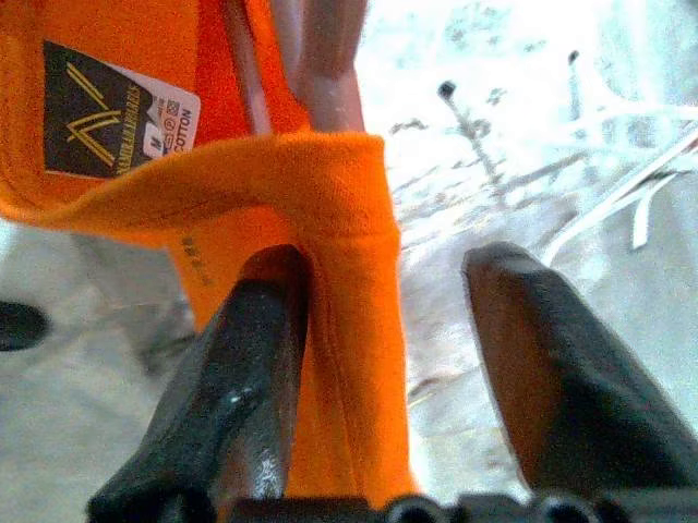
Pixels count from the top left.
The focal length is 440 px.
**Distance of the spot at pixel x=480, y=53 from camera < 60 in?**
yes

**What is the distance between the camera and the spot at pixel x=584, y=163?**
45.8 in

**Depth estimate for the spot at pixel x=436, y=464, please.**
36.1 in

